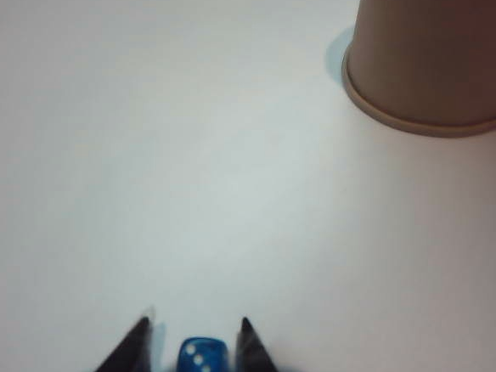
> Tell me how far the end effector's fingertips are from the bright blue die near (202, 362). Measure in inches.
About 0.5 in
